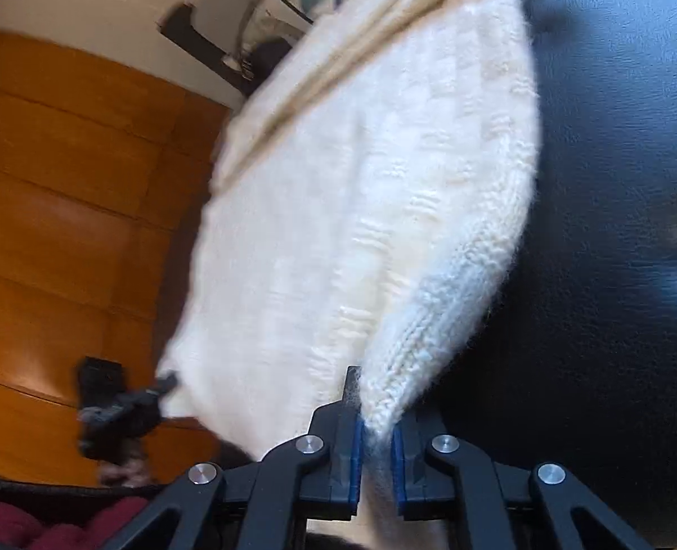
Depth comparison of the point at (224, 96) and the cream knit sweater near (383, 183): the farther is the point at (224, 96).
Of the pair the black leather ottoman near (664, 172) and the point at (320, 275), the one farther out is the point at (320, 275).
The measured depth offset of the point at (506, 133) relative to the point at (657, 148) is 4.7 cm.
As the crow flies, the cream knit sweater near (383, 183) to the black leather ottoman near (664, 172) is 12.2 cm.
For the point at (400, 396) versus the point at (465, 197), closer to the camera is the point at (400, 396).
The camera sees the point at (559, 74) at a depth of 10.8 cm.
